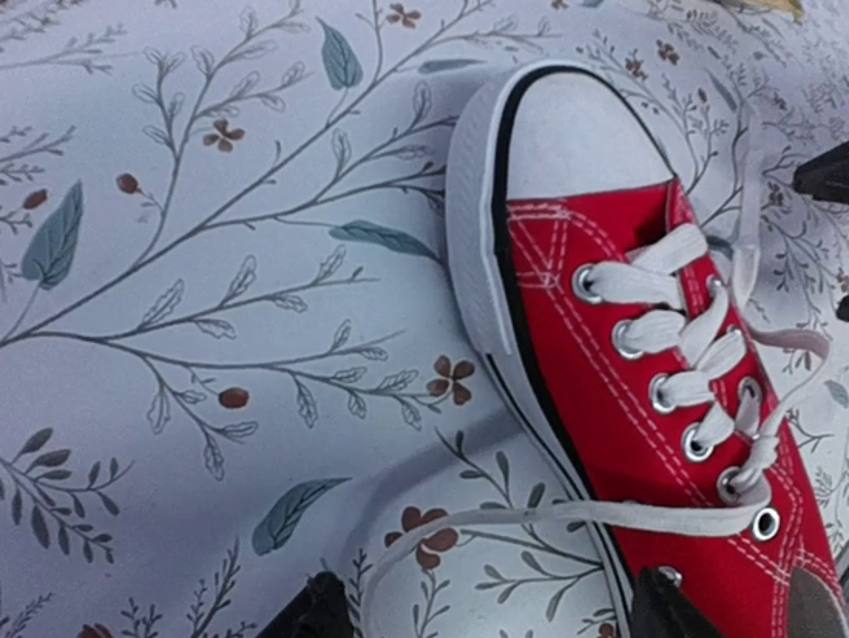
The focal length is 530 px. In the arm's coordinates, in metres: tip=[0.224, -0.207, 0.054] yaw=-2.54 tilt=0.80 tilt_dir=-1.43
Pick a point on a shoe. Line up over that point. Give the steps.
Shoe: pixel (608, 331)
Spot straight below the gripper: (417, 559)
Gap right in the picture ~ 0.034 m
Gap up in the picture ~ 0.058 m
Picture right, in the arm's axes = (cos(yaw), sin(yaw)) = (cos(-2.54), sin(-2.54)) = (-0.824, -0.566)
Picture up, in the arm's axes = (-sin(yaw), cos(yaw)) = (0.566, -0.824)
Move = gap right * picture right + gap up * picture up = 0.034 * (-0.824, -0.566) + 0.058 * (0.566, -0.824) = (0.005, -0.067) m
New position = tip + move = (0.224, -0.207) + (0.005, -0.067) = (0.229, -0.274) m
Length of the move = sqrt(0.005**2 + (-0.067)**2) = 0.067 m
Lined up to begin with (within 0.02 m)? 0.067 >= 0.02, so no
